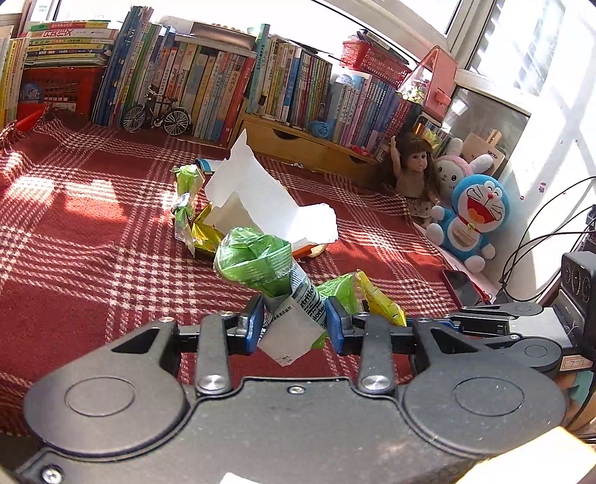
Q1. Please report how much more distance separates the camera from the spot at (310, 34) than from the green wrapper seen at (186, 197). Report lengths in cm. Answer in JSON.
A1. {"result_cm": 37.0}

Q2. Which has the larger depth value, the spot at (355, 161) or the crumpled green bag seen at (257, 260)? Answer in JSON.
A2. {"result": "spot at (355, 161)"}

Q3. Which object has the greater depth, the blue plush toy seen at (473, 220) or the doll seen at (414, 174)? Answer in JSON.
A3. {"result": "doll"}

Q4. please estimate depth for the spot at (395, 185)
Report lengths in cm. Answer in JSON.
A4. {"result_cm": 77.6}

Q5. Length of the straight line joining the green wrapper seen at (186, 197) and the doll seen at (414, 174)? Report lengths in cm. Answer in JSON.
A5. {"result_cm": 63.7}

